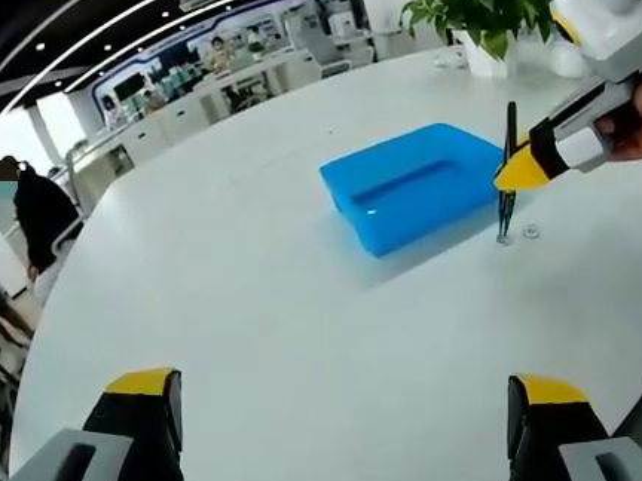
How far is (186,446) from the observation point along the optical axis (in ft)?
0.64

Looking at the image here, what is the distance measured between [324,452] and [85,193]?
3594mm

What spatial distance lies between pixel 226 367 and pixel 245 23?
5.57 meters

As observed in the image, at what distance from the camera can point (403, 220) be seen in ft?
0.88

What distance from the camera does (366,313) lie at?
24.8 centimetres

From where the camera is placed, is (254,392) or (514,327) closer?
(514,327)

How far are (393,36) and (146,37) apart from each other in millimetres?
4213

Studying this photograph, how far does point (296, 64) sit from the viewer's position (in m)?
2.38

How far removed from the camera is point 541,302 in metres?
0.20

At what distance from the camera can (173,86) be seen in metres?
4.27

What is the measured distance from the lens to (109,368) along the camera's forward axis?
0.28 meters

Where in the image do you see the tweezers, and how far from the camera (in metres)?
[508,135], 0.200 metres

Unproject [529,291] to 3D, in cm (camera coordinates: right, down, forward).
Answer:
(16.4, 4.3, 20.6)

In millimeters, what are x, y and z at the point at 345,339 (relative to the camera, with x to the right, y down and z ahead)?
(18, 78, 236)

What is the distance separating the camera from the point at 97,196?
2.81 m

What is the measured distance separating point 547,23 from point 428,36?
2157 mm

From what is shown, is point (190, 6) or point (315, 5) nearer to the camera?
point (190, 6)

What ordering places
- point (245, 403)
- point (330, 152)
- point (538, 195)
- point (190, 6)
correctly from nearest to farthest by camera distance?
point (245, 403), point (538, 195), point (330, 152), point (190, 6)
